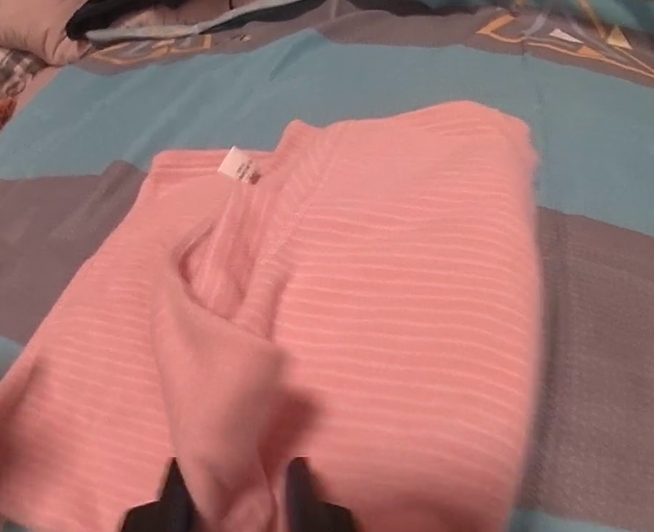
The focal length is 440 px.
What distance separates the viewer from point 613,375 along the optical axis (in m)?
0.154

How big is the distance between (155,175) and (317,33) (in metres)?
0.274

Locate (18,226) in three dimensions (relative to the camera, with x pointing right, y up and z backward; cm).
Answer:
(-26.3, 4.8, -31.5)

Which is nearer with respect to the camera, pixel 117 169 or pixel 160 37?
pixel 117 169

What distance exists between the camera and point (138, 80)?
500 mm

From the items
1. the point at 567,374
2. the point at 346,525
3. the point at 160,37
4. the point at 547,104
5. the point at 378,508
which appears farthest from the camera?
the point at 160,37

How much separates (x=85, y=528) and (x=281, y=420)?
89mm

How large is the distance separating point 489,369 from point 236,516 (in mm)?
88

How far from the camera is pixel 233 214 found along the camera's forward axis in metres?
0.196

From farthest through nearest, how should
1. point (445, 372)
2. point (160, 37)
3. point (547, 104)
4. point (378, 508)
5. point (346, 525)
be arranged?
point (160, 37) → point (547, 104) → point (445, 372) → point (378, 508) → point (346, 525)

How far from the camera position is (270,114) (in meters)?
0.343

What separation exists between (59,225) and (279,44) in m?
0.289

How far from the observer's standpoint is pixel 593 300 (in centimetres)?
18.2

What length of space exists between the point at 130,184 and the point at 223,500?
0.907 feet

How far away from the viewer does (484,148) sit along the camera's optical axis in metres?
0.199

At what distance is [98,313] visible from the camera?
0.596ft

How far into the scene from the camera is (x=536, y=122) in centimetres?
29.2

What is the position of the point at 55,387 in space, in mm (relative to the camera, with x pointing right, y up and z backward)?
(-117, -49, -159)

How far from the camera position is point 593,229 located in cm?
21.4

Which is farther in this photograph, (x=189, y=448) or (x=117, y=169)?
(x=117, y=169)

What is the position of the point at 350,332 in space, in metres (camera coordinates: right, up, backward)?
(0.008, -0.022, -0.147)

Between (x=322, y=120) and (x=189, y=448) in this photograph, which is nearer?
(x=189, y=448)

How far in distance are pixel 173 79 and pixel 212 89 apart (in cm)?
11.5
